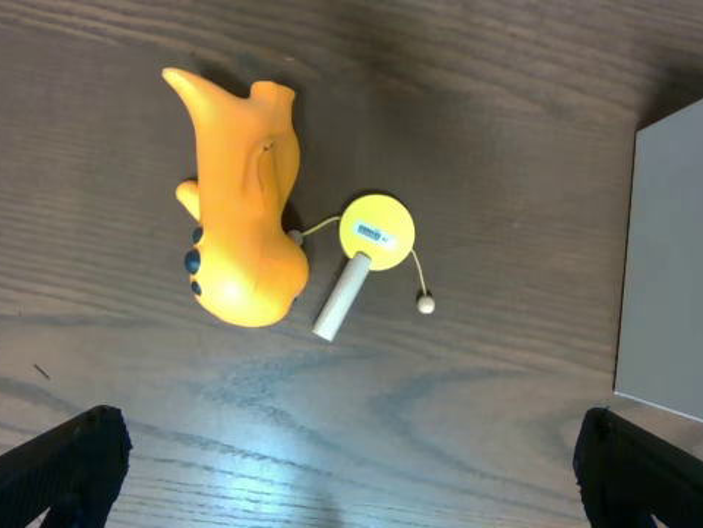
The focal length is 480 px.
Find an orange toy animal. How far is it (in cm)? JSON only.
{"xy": [245, 261], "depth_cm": 25.2}
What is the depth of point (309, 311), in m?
0.32
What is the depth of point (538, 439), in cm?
32.0
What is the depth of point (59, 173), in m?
0.31
